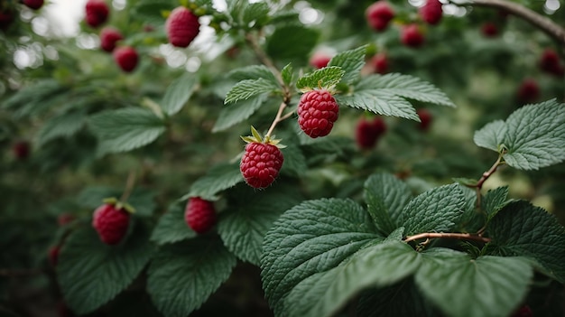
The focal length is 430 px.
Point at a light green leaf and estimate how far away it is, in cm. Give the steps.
Position in the image: (254, 219)
Edge pixels: (228, 248), (281, 187)
Span in the image = √((281 − 228)² + (248 − 187)²) = 81 px
True span ≈ 4.3 cm
Distance from the camera = focal length × true span ÷ span in the image = 430 × 4.3 ÷ 81 = 22.8 cm
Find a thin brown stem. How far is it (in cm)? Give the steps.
Position in the image: (447, 237)
Edge pixels: (406, 237), (489, 238)
Span in the image = √((489 − 406)² + (238 − 237)²) = 83 px
True span ≈ 3.5 cm
Distance from the camera = focal length × true span ÷ span in the image = 430 × 3.5 ÷ 83 = 18.1 cm
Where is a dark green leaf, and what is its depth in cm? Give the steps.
Position in the image: (530, 236)
Edge pixels: (496, 213), (564, 261)
Span in the image = √((564 − 496)² + (261 − 213)²) = 83 px
True span ≈ 3.6 cm
Distance from the camera = focal length × true span ÷ span in the image = 430 × 3.6 ÷ 83 = 18.7 cm
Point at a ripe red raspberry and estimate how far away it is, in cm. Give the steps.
Position in the image: (317, 113)
Edge pixels: (313, 137), (320, 89)
Span in the image = √((320 − 313)² + (137 − 89)²) = 49 px
True span ≈ 2.1 cm
Distance from the camera = focal length × true span ÷ span in the image = 430 × 2.1 ÷ 49 = 18.4 cm
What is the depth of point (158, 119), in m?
0.257
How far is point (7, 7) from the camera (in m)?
0.276
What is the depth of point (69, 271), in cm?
25.7
